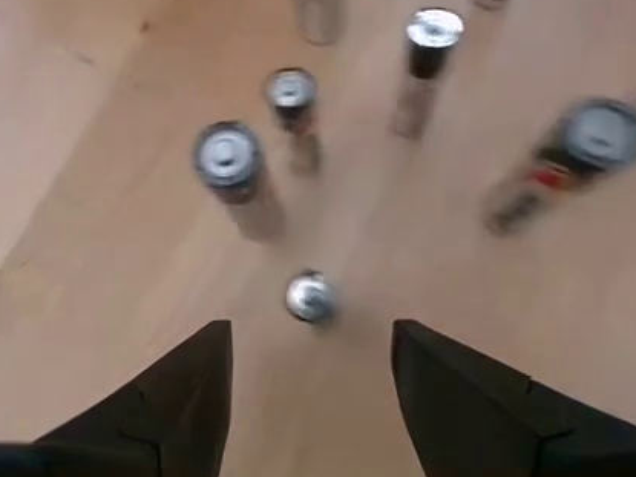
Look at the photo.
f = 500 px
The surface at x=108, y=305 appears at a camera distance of 5.5 inches.
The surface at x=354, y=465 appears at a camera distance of 5.0 inches.
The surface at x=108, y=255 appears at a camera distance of 5.6 inches.
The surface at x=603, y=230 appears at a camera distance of 5.5 inches.
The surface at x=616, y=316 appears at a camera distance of 5.3 inches.
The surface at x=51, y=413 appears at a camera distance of 5.2 inches.
